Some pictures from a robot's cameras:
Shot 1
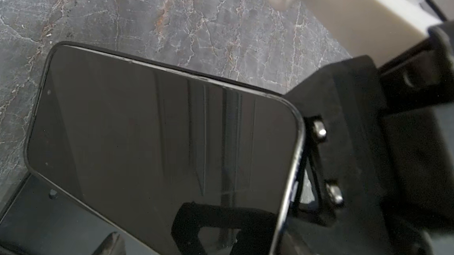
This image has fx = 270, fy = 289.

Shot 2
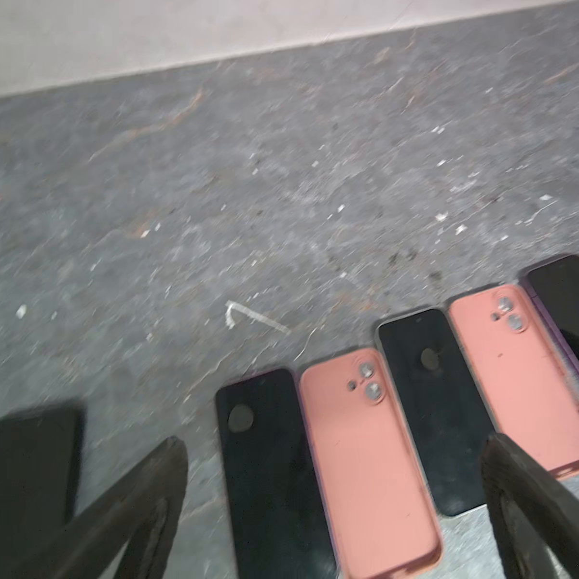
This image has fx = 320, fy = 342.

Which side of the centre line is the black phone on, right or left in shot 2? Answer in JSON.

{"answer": "right"}

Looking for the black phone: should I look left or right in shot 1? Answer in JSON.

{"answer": "left"}

